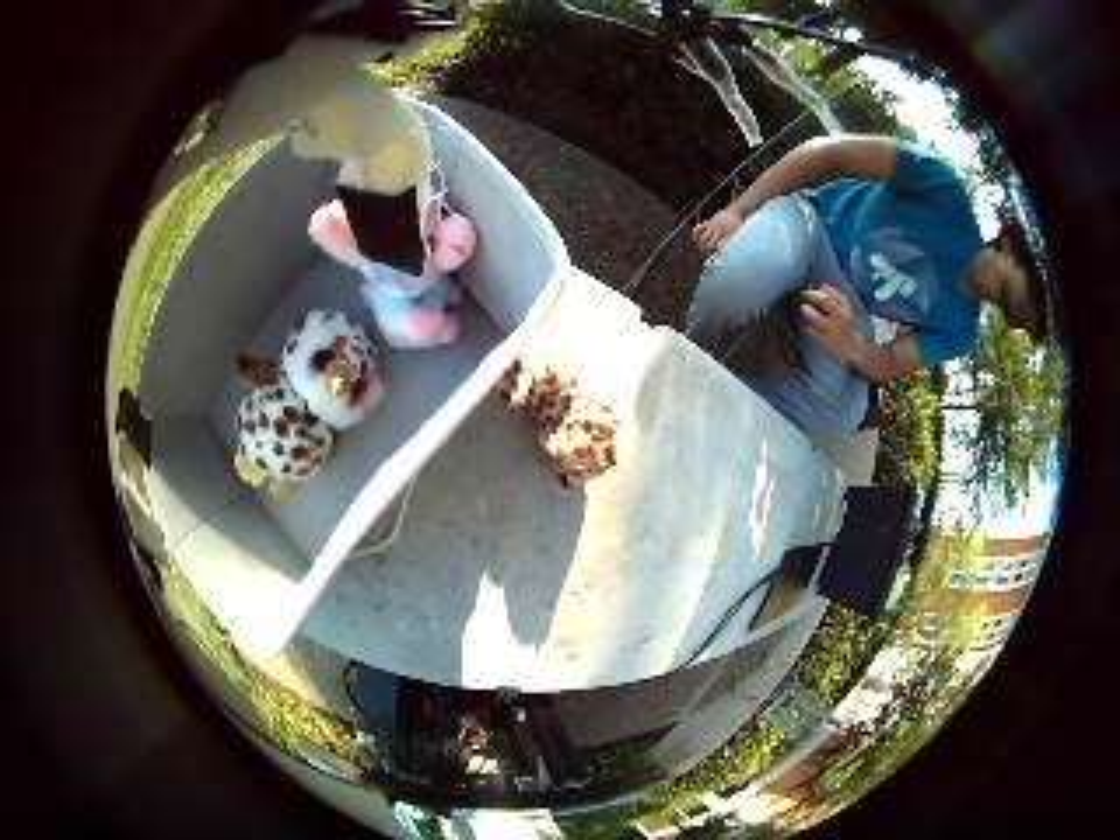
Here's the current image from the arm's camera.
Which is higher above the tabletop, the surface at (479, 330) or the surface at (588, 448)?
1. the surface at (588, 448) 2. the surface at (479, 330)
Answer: 1.
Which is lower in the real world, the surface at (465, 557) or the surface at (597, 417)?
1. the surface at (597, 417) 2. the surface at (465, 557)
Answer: 2.
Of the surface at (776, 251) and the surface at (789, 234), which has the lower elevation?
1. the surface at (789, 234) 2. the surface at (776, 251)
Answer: 2.
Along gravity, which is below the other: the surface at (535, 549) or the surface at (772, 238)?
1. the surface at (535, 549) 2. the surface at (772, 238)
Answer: 1.
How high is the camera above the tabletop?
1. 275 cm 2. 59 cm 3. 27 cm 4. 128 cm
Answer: 3.
